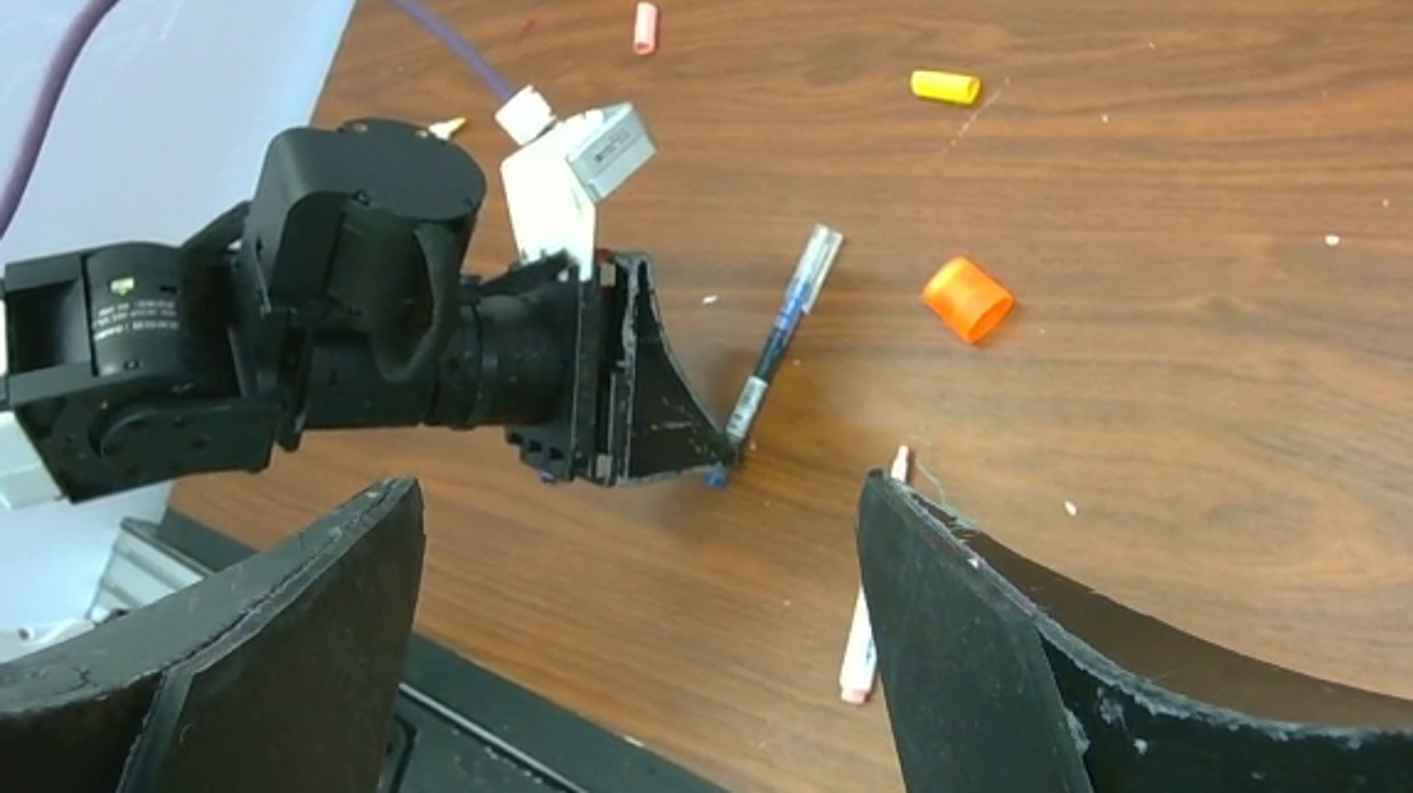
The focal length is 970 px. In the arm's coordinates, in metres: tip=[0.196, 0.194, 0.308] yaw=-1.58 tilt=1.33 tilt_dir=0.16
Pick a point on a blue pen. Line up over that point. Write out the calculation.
Blue pen: pixel (786, 341)
Where the gripper would land: (1076, 675)
Gap right in the image ≈ -0.108 m
Gap up in the image ≈ 0.167 m
Image right, in the arm's axes = (cos(yaw), sin(yaw)) = (cos(-1.58), sin(-1.58)) = (-0.009, -1.000)
Image up, in the arm's axes = (-sin(yaw), cos(yaw)) = (1.000, -0.009)
Move = gap right * image right + gap up * image up = -0.108 * (-0.009, -1.000) + 0.167 * (1.000, -0.009) = (0.168, 0.106) m
Goal = tip + move = (0.196, 0.194) + (0.168, 0.106) = (0.364, 0.300) m
Length of the move = sqrt(0.168^2 + 0.106^2) = 0.199 m
Lined up to begin with (within 0.02 m)? 0.199 >= 0.02, so no
